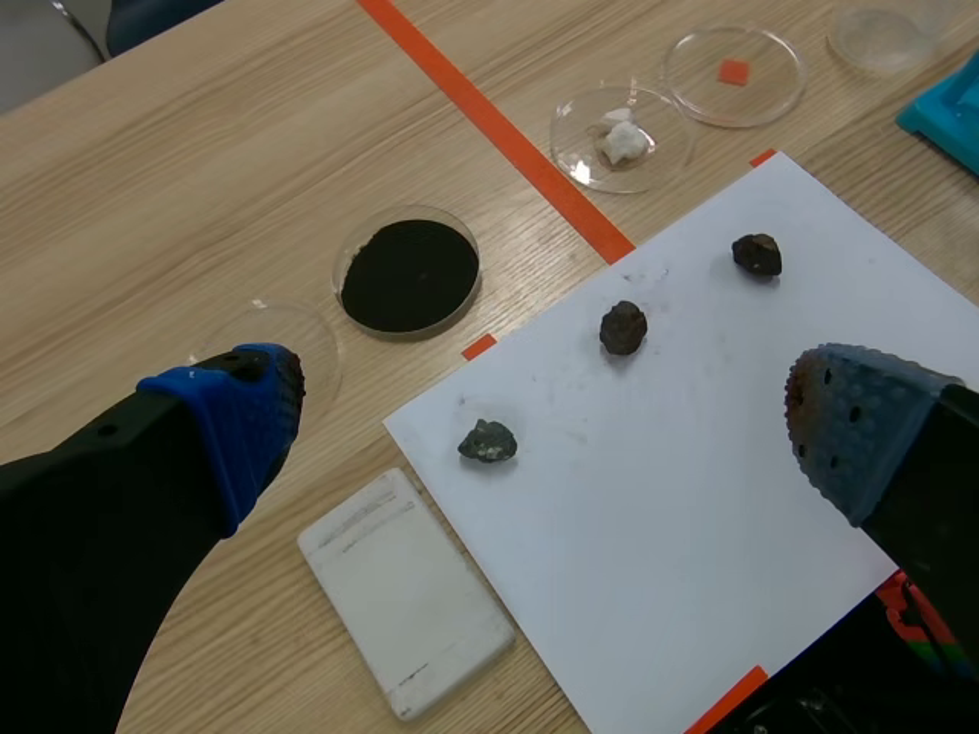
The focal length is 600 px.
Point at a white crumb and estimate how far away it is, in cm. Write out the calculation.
Pixel: (623, 144)
Opposite edges: (607, 156), (640, 130)
Span in the image = sqrt((640 - 607)^2 + (156 - 130)^2) = 42 px
Actual span: about 2.6 cm
Distance from the camera = focal length * actual span / span in the image = 600 * 2.6 / 42 = 37.1 cm
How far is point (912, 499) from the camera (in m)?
0.086
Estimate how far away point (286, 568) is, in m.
0.302
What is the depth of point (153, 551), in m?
0.079
